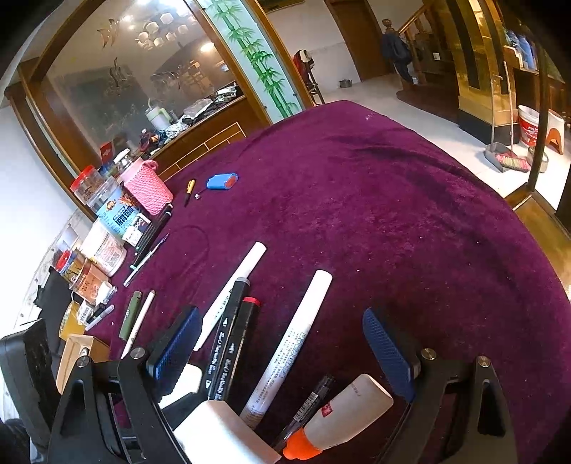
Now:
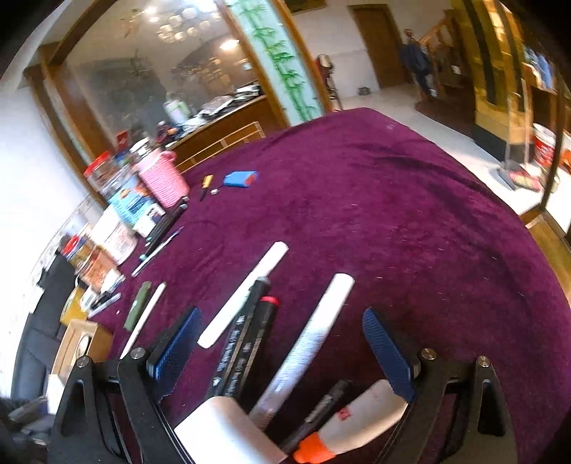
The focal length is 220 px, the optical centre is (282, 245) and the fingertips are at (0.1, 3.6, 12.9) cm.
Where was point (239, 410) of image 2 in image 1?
[232, 411]
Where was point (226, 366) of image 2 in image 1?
[215, 368]
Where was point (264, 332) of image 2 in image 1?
[246, 332]
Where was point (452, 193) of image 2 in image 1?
[433, 180]
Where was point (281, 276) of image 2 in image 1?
[262, 275]
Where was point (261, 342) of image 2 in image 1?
[244, 343]
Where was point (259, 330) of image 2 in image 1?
[243, 331]
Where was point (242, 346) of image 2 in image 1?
[228, 347]
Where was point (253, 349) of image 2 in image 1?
[238, 350]
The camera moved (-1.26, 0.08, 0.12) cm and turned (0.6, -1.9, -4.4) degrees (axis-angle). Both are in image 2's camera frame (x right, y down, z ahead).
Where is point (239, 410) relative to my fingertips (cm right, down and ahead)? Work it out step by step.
Same point in image 1: (232, 411)
Lens distortion: too large to triangulate
Depth by eye ≈ 10.6 cm
Right of the camera ≈ -2.6 cm
Down from the camera ≈ 10.2 cm
From the fingertips = (right, down, depth) - fingertips = (-2.6, 10.2, 10.6) - (0.1, 3.6, 12.9) = (-2.7, 6.6, -2.3) cm
Between the fingers? no
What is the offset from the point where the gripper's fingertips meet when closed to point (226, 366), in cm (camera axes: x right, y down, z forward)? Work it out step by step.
Same point in image 1: (215, 368)
Lens distortion: too large to triangulate
Depth by eye ≈ 14.7 cm
Right of the camera ≈ -4.3 cm
Down from the camera ≈ 9.3 cm
From the fingertips = (right, down, depth) - fingertips = (-4.3, 9.3, 14.7) - (0.1, 3.6, 12.9) = (-4.4, 5.7, 1.8) cm
Between the fingers? no
